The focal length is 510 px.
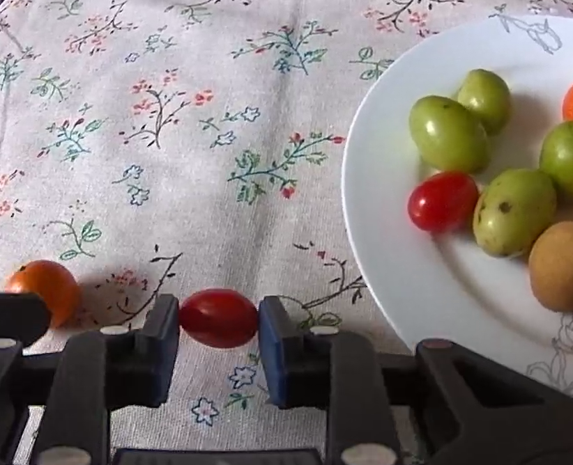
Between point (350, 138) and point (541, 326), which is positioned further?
point (350, 138)

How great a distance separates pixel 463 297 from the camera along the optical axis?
17.1 centimetres

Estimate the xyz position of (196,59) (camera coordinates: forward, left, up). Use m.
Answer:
(0.278, 0.050, 0.098)

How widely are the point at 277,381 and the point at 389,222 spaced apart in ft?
0.326

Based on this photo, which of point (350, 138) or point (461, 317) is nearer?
point (461, 317)

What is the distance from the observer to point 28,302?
0.137 meters

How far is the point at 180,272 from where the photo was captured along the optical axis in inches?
7.96

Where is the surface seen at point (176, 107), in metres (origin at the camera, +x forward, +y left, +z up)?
(0.257, 0.056, 0.064)

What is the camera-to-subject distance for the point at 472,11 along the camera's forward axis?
255mm

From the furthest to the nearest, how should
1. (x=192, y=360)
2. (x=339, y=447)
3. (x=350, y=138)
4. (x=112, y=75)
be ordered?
(x=112, y=75)
(x=350, y=138)
(x=192, y=360)
(x=339, y=447)

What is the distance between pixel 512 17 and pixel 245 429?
0.229 metres

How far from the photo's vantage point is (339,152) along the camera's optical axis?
0.226m

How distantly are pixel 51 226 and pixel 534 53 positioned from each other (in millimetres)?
250

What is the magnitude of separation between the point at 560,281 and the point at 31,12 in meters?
0.394

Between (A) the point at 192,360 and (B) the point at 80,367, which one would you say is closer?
(B) the point at 80,367

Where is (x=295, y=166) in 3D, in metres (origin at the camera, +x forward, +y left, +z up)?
(0.226, -0.004, 0.029)

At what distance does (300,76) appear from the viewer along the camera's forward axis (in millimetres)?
256

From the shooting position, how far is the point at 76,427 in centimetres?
6.4

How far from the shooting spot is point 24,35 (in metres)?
0.332

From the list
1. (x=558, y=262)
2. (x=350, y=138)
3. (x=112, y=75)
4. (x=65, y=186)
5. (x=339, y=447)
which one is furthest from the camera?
(x=112, y=75)

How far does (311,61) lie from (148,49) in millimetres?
105

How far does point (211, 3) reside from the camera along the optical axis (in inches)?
12.13

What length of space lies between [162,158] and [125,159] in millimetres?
20
